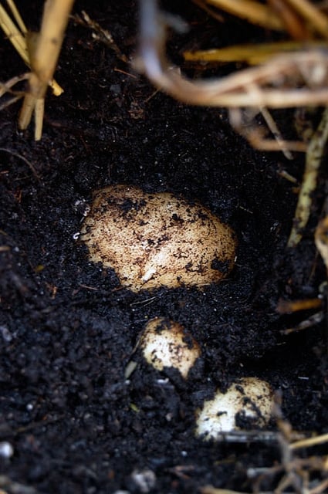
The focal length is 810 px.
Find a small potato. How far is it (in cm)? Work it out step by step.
Location: (157, 239)
Edges: (84, 221), (234, 259)
Size in pixels = sqrt((234 - 84)**2 + (259 - 221)**2) = 155 px
Physical size ~ 6.5 cm
Depth = focal length * physical size / size in pixels = 810 * 6.5 / 155 = 34.0 cm
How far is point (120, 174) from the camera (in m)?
0.34
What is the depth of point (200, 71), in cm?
30.4
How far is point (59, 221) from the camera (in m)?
0.34
